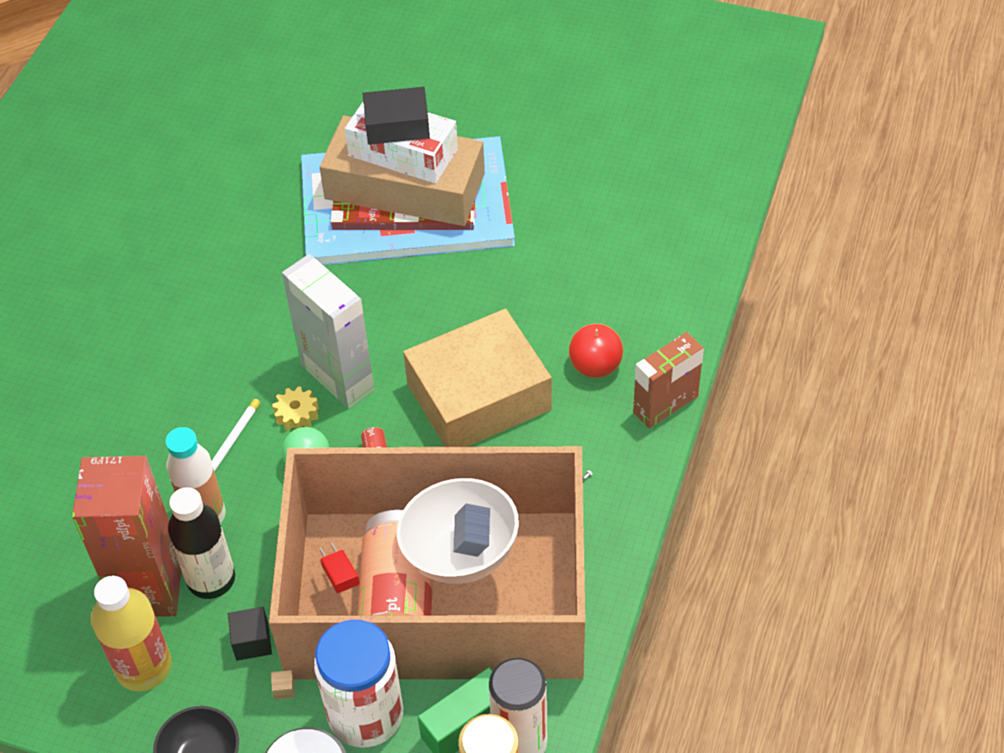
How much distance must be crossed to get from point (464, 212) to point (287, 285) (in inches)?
11.02

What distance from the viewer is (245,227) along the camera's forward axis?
6.775 ft

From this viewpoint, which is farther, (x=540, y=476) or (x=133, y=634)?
(x=540, y=476)

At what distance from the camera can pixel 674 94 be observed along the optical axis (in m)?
2.181

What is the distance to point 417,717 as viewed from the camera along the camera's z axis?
1675mm

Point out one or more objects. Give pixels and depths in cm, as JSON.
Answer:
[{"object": "block", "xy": [283, 684], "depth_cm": 167.8}]

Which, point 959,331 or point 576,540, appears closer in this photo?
point 576,540

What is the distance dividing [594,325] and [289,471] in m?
0.399

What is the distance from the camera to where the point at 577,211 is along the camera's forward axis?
2.067 m

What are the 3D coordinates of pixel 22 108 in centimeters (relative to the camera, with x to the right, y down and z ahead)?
(-62.4, -34.9, 219.9)

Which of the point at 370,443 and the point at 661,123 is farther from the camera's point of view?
the point at 661,123

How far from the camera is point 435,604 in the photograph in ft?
5.730

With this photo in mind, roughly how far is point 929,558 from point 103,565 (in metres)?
1.362

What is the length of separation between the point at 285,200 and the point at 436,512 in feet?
1.789

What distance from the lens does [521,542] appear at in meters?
1.788

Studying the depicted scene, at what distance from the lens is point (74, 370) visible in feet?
6.375

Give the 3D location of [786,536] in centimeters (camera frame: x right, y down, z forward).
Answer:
(43.2, 24.4, 257.3)

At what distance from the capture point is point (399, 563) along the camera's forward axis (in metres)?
1.692
